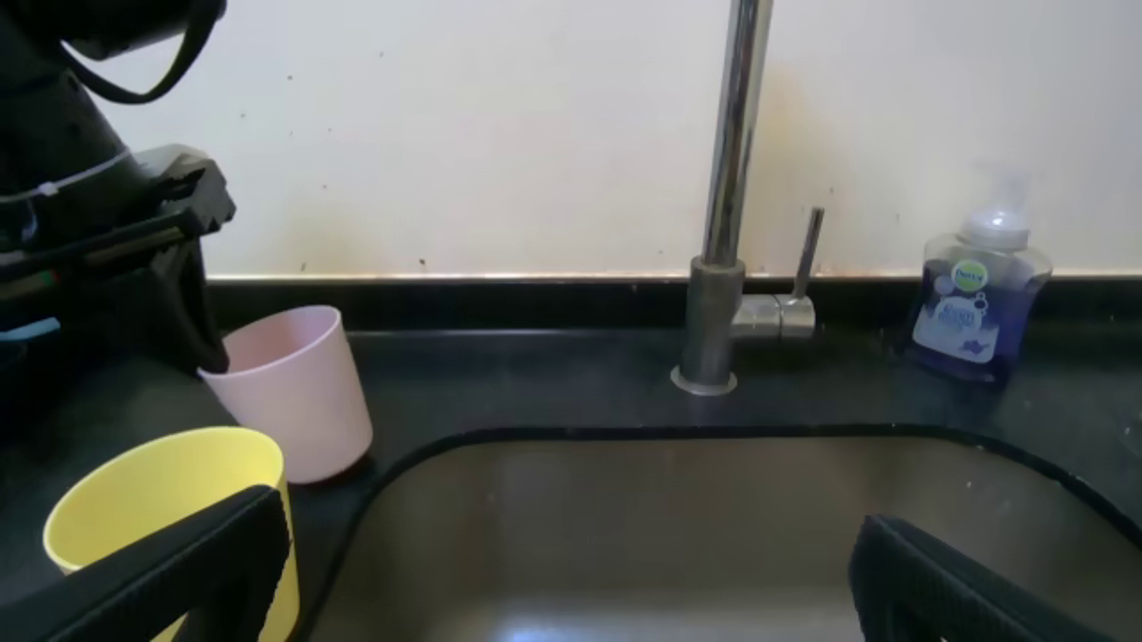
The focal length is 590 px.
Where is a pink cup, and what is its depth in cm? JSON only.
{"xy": [291, 393], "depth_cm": 29.2}
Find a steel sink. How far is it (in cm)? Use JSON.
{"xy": [716, 518], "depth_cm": 41.6}
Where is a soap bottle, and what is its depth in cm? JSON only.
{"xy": [976, 293], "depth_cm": 42.6}
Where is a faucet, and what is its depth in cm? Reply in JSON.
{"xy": [732, 197], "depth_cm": 37.7}
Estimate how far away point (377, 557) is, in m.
0.331
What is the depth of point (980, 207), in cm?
49.8
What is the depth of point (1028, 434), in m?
0.388
